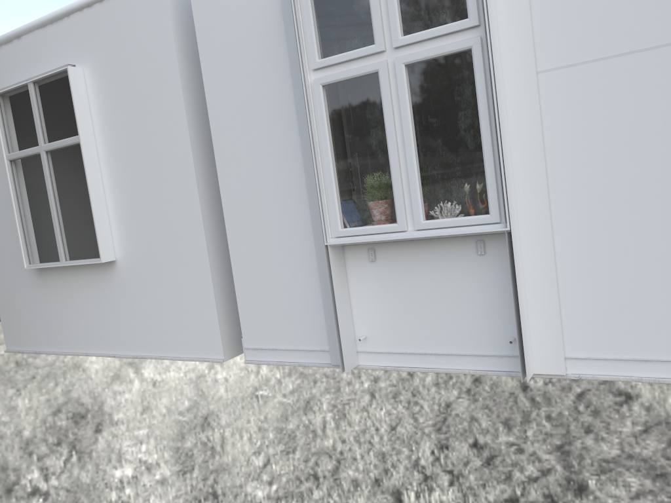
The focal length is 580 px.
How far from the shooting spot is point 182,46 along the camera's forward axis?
4084 millimetres

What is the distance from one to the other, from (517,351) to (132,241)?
2.99 meters

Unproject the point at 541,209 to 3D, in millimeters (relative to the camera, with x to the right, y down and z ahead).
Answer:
(1041, -203, 2935)

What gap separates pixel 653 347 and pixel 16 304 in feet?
17.4

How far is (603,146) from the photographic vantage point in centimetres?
277

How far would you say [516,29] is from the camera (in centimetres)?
287

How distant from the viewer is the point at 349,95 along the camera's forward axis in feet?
10.8

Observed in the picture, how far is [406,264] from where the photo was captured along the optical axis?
3388 millimetres

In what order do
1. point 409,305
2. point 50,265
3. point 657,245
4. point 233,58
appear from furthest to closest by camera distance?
point 50,265 > point 233,58 > point 409,305 > point 657,245

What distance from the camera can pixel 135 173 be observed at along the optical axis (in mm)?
4413

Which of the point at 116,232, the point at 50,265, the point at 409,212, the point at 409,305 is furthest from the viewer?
the point at 50,265

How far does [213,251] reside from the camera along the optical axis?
4221 mm

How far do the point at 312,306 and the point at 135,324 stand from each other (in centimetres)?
172

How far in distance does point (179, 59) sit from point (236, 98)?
1.93ft

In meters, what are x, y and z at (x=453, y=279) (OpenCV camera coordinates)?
(0.66, 0.17, 3.26)

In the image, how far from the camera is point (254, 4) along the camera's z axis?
12.0 feet

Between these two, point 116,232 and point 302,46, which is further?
point 116,232

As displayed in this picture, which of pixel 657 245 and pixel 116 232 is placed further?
pixel 116 232

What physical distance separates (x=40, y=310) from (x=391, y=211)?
12.2ft

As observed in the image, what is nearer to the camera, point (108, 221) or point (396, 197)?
point (396, 197)

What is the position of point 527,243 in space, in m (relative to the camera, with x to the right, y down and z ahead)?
(0.99, -0.03, 3.00)

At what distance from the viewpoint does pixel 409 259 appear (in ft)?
11.1

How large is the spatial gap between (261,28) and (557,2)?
5.81ft
